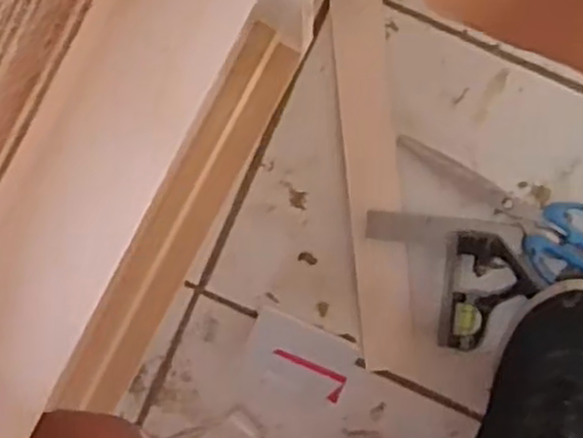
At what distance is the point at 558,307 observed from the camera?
2.030ft

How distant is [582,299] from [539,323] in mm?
40

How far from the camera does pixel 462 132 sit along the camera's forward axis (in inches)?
26.34

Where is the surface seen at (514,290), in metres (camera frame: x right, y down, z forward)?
(0.195, 0.062, 0.657)

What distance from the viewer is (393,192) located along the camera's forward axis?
2.181ft

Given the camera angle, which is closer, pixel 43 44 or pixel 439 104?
pixel 43 44

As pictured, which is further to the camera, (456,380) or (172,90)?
(456,380)

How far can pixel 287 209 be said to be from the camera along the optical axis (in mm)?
672

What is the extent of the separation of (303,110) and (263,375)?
236 millimetres

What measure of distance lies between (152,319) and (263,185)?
0.498 feet

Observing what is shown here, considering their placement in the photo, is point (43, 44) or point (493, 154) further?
point (493, 154)

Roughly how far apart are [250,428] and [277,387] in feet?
0.160

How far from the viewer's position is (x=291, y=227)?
0.672 meters

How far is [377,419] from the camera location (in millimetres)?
680

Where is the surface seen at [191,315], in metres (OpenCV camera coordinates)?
(-0.090, 0.087, 0.683)

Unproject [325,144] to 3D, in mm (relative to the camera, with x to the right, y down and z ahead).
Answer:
(30, -66, 667)

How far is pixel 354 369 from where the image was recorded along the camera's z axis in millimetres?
675

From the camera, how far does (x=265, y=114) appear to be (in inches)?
25.60

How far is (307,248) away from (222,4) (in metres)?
0.404

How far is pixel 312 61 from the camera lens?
26.16 inches

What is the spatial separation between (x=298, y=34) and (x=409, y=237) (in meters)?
0.200
